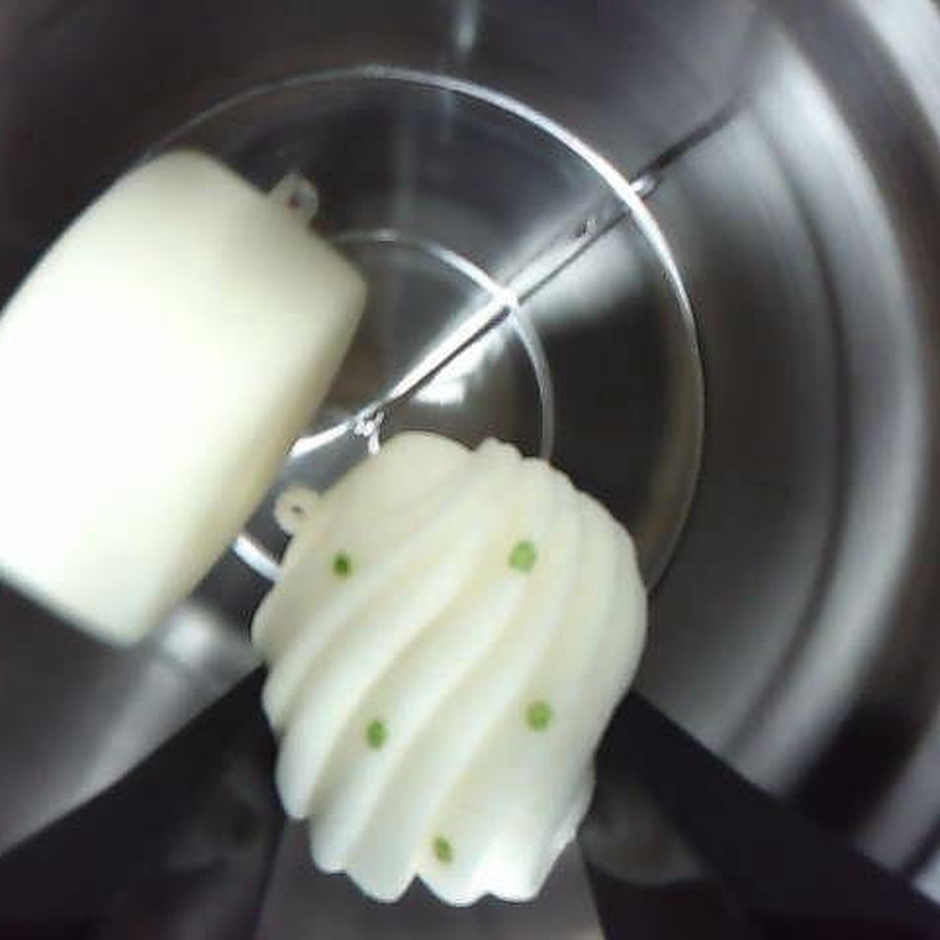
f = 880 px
the smooth bun located at x=134, y=470 width (real) (mm):
36
camera-nearest of the ridged bun located at x=449, y=678 and the steel pot:
ridged bun
the smooth bun located at x=134, y=470 size along longest axis (mm):
57
